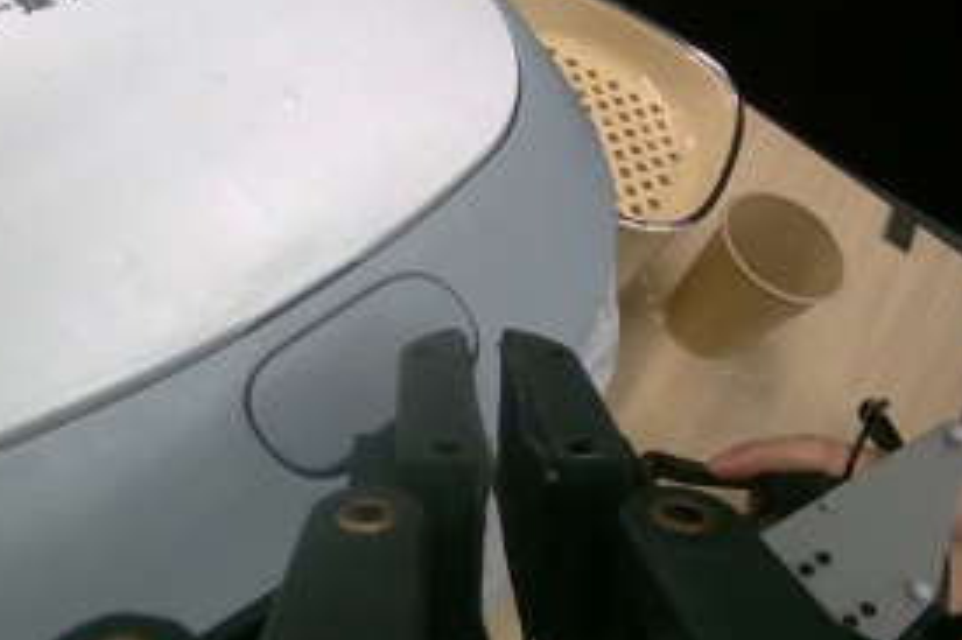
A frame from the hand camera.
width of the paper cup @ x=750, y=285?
roughly 56mm
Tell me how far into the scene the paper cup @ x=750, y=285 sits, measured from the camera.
391mm.
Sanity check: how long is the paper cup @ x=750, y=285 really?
99mm.
